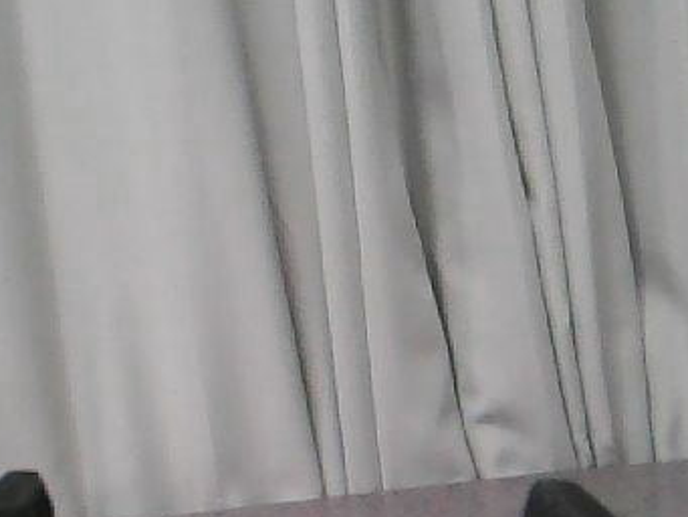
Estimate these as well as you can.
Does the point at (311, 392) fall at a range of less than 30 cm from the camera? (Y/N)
N
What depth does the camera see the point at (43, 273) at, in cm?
76.7 cm
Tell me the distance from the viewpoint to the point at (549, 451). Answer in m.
0.806 m
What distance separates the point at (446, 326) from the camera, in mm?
805 mm
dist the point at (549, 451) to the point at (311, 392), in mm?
196 mm
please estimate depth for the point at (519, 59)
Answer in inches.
29.1 in
